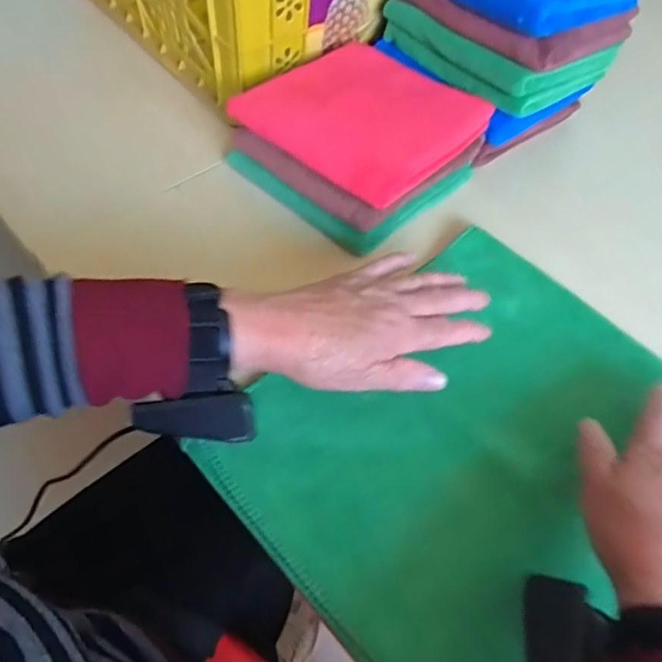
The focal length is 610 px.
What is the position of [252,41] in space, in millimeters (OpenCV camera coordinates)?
(-71, -263, 553)

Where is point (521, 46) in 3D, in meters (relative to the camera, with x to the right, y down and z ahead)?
(0.160, -0.240, 0.513)

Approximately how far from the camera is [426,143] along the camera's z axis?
50.0 centimetres

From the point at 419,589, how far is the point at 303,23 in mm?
507

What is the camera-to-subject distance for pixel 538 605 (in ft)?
1.000

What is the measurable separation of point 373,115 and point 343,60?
0.319 ft

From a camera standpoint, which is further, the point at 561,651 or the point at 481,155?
the point at 481,155

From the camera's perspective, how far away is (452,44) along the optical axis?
1.859 ft

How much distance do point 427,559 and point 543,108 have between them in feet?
1.468

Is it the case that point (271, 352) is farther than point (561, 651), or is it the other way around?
point (271, 352)

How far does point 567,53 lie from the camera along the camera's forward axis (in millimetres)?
537

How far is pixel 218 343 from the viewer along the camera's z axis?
0.346 m

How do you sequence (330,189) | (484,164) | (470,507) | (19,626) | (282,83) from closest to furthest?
(19,626), (470,507), (330,189), (282,83), (484,164)

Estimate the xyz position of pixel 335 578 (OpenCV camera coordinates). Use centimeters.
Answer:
(0.3, 14.7, 35.7)

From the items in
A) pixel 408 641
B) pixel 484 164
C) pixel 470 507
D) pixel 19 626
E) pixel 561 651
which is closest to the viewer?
pixel 19 626

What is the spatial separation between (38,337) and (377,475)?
0.220 m

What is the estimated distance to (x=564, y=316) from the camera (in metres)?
0.485

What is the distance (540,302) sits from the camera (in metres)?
0.492

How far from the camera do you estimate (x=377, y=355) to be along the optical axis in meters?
0.379

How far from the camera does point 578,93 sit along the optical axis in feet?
2.082

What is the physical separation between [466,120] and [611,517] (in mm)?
347

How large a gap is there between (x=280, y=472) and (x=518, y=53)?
400 mm

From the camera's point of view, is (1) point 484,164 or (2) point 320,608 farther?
(1) point 484,164
